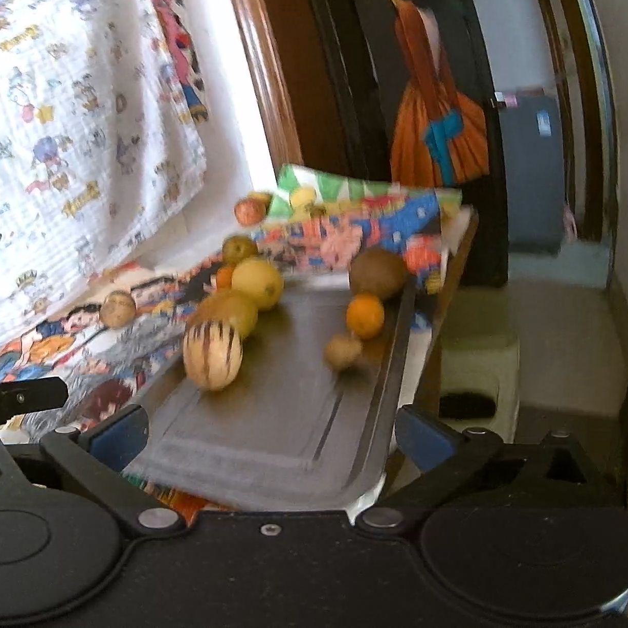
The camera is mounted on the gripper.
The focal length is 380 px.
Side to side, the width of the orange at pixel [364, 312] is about 0.03 metres.
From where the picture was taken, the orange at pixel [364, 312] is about 0.31 metres away.
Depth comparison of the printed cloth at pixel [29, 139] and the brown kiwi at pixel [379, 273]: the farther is the printed cloth.
